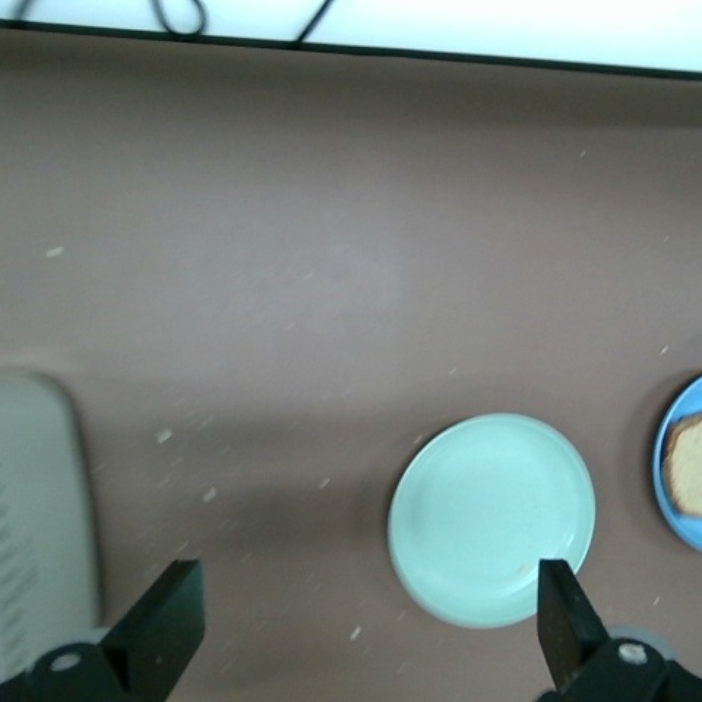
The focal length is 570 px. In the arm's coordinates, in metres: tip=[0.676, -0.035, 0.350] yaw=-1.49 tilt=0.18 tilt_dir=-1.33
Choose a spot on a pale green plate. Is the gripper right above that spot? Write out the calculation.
Pale green plate: at (490, 519)
Going straight down, the gripper lands at: (328, 404)
Offset right in the image ~ 0.150 m
Offset up in the image ~ -0.117 m
Image right, in the arm's axes = (cos(yaw), sin(yaw)) = (cos(-1.49), sin(-1.49)) = (0.081, -0.997)
Image up, in the arm's axes = (-sin(yaw), cos(yaw)) = (0.997, 0.081)
Move = offset right * image right + offset up * image up = 0.150 * (0.081, -0.997) + (-0.117) * (0.997, 0.081) = (-0.104, -0.159) m
Goal = tip + move = (0.676, -0.035) + (-0.104, -0.159) = (0.572, -0.194) m
Length of the move = sqrt((-0.104)**2 + (-0.159)**2) = 0.190 m
Lined up (within 0.02 m)? 0.190 >= 0.02, so no
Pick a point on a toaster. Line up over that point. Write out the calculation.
Toaster: at (8, 514)
Going straight down, the gripper lands at: (328, 404)
Offset right in the image ~ -0.203 m
Offset up in the image ~ -0.040 m
Image right, in the arm's axes = (cos(yaw), sin(yaw)) = (cos(-1.49), sin(-1.49)) = (0.081, -0.997)
Image up, in the arm's axes = (-sin(yaw), cos(yaw)) = (0.997, 0.081)
Move = offset right * image right + offset up * image up = -0.203 * (0.081, -0.997) + (-0.040) * (0.997, 0.081) = (-0.056, 0.199) m
Goal = tip + move = (0.676, -0.035) + (-0.056, 0.199) = (0.620, 0.164) m
Length of the move = sqrt((-0.056)**2 + 0.199**2) = 0.207 m
Lined up already (within 0.02 m)? 0.207 >= 0.02, so no
